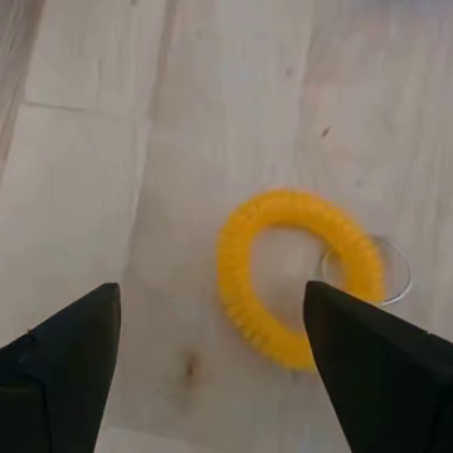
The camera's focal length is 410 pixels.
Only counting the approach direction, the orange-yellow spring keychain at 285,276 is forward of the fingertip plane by 2.0 centimetres.
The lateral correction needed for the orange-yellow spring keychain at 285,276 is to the right.
